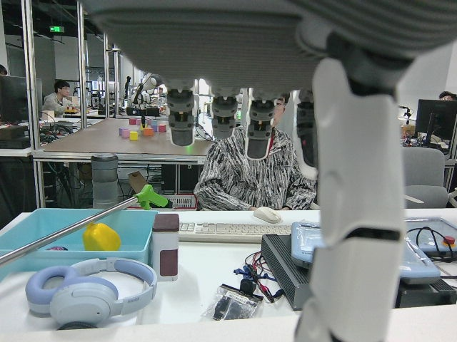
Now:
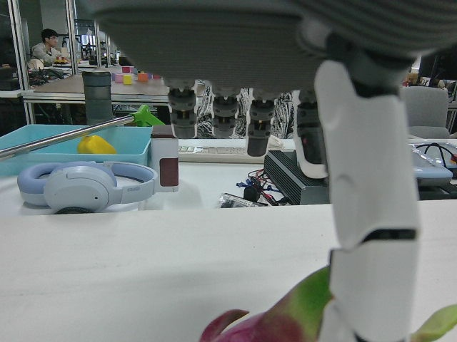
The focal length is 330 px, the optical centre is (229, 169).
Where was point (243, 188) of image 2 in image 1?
[240, 277]
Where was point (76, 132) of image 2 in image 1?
[82, 223]
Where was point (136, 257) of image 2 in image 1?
out of view
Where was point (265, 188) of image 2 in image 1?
[261, 276]
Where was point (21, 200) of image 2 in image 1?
[27, 306]
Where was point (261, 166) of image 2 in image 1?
[258, 247]
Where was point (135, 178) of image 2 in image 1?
[136, 275]
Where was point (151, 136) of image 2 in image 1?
[153, 229]
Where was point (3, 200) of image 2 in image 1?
[11, 305]
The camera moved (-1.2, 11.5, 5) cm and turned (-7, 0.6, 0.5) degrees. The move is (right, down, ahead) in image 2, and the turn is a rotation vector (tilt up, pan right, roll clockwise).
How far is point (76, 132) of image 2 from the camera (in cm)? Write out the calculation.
In image 1: (82, 223)
Lens distortion: small
With the camera's turn undone = (82, 223) rotated by (7, -0.6, -0.5) degrees = (80, 184)
Parallax in y = 184 - 132 = 52 px
Pixels from centre = 184 - 169 = 15 px
Depth = (focal length * move down - pixels from centre * move ahead) / parallax = (330 * 11.5 - 15 * 5) / 52 = (3795 - 75) / 52 = 3720 / 52 = 71.5 cm
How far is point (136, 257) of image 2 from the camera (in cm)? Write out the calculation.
In image 1: out of view, so can't triangulate
Depth by eye ≈ 36.7 cm
